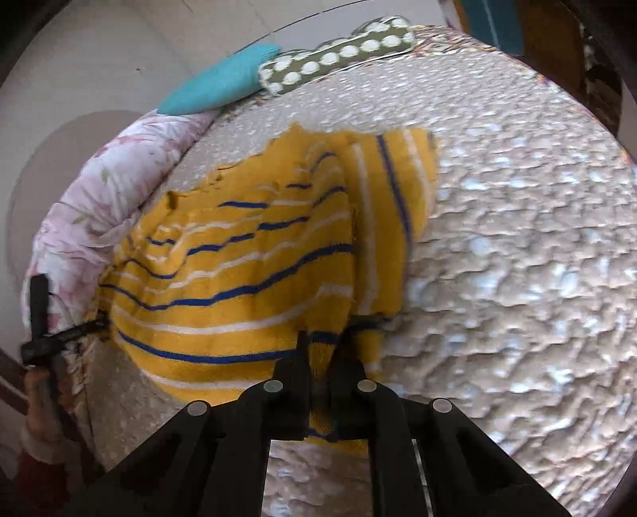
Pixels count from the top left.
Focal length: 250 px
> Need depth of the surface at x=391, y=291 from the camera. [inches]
About 5.1 inches from the camera.
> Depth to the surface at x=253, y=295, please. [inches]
It's 5.6 inches away.
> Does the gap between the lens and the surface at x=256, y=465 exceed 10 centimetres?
No
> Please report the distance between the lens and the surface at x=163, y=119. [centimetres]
That's 51.8 centimetres.
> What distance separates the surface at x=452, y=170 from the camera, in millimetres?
Roughly 160 millimetres.
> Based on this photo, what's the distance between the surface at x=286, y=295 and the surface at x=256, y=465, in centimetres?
Just about 9.4 centimetres.
